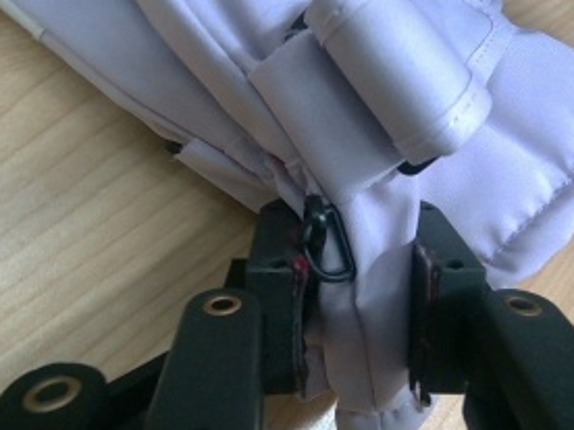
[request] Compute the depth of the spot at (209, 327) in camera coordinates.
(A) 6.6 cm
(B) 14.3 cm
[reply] A
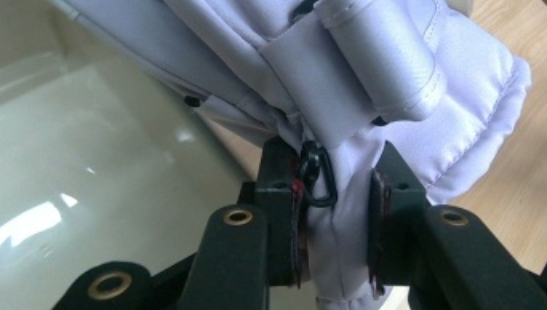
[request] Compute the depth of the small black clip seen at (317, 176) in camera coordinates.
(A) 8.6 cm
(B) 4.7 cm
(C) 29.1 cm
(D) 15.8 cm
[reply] A
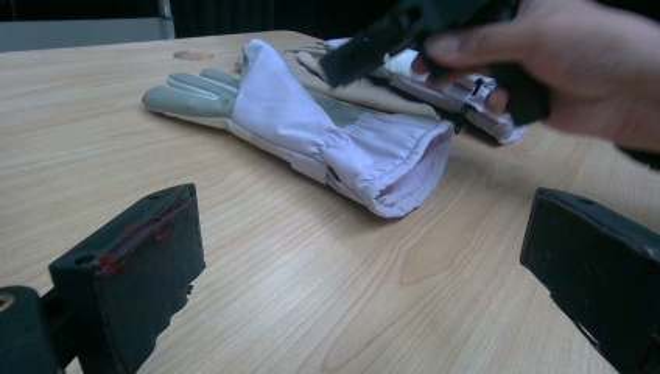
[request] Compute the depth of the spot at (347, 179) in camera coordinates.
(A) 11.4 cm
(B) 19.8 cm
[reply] B
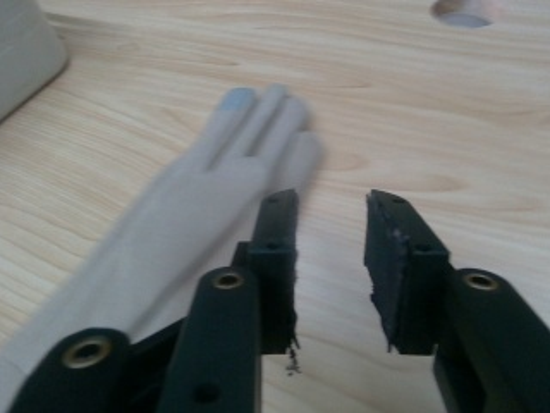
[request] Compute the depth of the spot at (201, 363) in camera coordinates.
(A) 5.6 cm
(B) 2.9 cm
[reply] A
